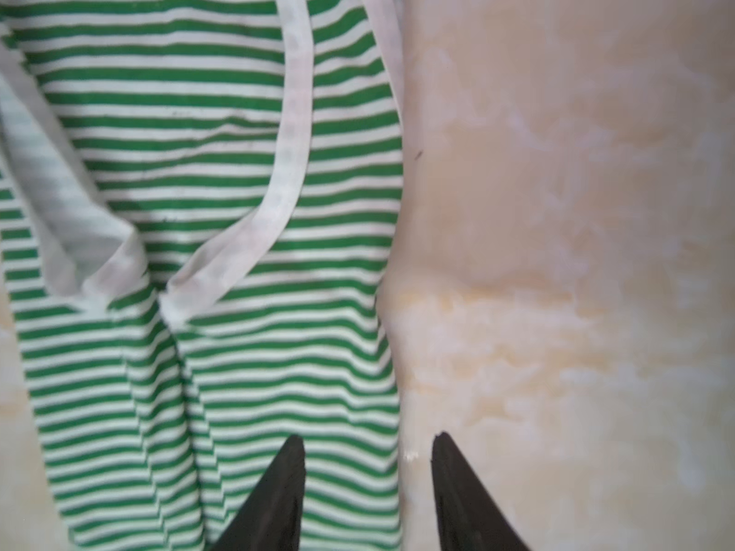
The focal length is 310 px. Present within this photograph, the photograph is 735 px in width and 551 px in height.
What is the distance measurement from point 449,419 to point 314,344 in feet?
0.244

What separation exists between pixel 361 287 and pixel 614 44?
13.6 cm

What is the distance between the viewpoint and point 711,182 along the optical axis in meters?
0.126

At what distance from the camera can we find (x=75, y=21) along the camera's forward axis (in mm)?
131

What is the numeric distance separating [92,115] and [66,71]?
0.064ft

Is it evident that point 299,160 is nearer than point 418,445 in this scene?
Yes

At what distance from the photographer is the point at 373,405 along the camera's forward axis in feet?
0.481

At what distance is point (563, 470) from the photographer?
15.0 cm

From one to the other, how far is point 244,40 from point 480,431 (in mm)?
196

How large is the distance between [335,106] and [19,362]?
213 mm

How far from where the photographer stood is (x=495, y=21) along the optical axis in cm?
12.4

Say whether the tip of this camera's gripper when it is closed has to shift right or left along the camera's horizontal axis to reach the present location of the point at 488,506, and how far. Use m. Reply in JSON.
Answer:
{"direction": "right", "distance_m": 0.027}

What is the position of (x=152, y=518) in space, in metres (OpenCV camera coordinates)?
(-0.117, 0.124, 0.168)

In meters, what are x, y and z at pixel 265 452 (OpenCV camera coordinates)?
(-0.053, 0.085, 0.158)

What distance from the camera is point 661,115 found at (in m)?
0.124

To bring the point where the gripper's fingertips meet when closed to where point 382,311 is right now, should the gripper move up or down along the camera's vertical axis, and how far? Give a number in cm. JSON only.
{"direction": "up", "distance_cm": 3.4}

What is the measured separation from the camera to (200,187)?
0.447ft

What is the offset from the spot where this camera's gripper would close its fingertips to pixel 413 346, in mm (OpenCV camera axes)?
(23, -18, 53)

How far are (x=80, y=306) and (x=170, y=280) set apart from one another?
1.62 inches

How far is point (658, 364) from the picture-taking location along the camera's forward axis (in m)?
0.139

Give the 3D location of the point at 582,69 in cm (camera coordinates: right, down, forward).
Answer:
(8.7, -7.8, 12.4)

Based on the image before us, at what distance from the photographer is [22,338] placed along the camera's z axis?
15.0cm

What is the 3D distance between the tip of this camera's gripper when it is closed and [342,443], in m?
0.068

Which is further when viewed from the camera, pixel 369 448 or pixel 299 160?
pixel 369 448
